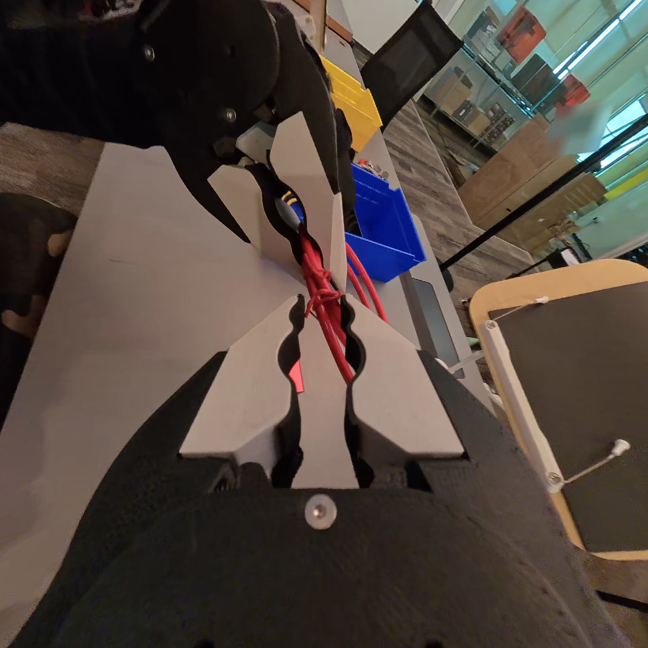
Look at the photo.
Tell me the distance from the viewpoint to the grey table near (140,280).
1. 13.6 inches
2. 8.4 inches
1
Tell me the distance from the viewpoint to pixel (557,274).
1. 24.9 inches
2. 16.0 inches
2
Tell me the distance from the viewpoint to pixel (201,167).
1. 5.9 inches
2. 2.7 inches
1
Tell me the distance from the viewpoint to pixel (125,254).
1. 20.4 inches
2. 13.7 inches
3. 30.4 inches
2
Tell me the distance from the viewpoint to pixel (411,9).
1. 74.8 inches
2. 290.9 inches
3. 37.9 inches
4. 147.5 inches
4
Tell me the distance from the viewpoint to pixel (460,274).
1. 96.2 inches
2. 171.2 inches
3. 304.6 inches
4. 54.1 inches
1
